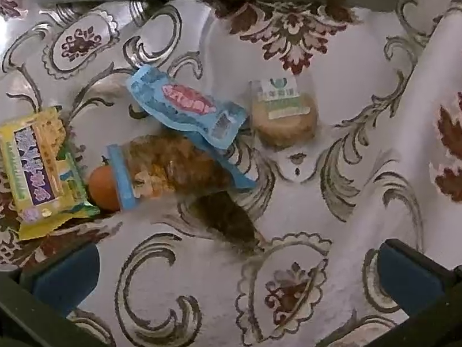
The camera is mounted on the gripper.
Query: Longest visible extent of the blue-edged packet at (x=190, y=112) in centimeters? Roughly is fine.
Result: about 9 centimeters
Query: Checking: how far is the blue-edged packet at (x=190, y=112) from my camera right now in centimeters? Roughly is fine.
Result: about 31 centimeters
